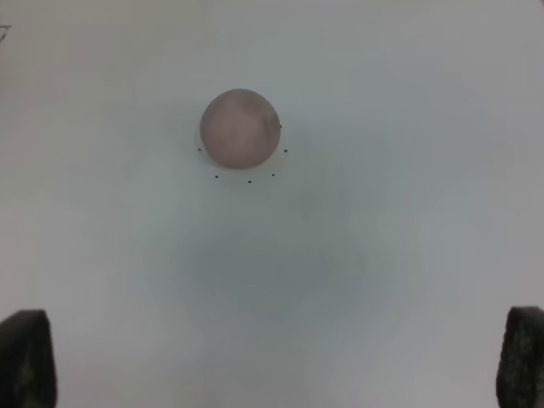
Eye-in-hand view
The distance between the camera and the spot at pixel (530,158) comes out to five hundred eighteen millimetres.
The camera is separated from the spot at pixel (150,261) by four hundred fifty-two millimetres.
In the real scene, the spot at pixel (345,293) and the spot at pixel (15,65) are separated by four hundred twenty millimetres, point to point.
